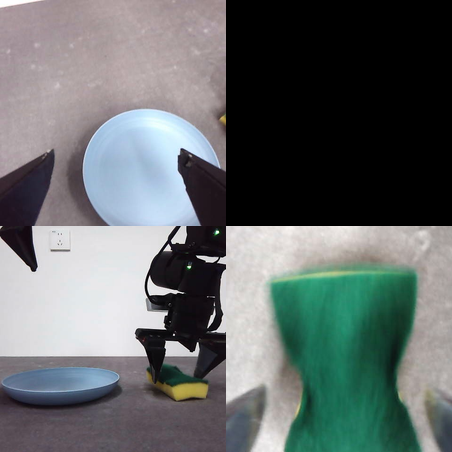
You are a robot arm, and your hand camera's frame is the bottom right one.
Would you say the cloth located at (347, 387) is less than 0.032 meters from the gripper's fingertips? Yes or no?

yes

